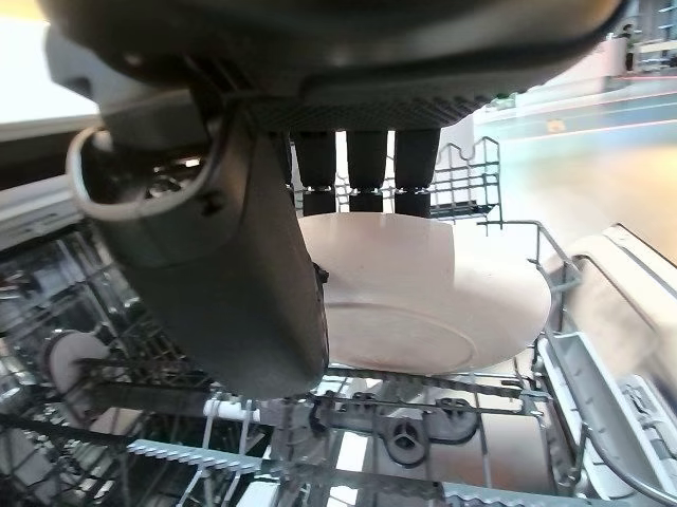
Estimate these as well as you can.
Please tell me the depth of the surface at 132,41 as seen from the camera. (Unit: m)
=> 0.038
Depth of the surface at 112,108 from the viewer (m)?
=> 0.042
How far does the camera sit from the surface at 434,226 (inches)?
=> 4.0
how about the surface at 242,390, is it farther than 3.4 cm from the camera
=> Yes
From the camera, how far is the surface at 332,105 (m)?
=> 0.056
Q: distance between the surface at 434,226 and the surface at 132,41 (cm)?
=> 8.5
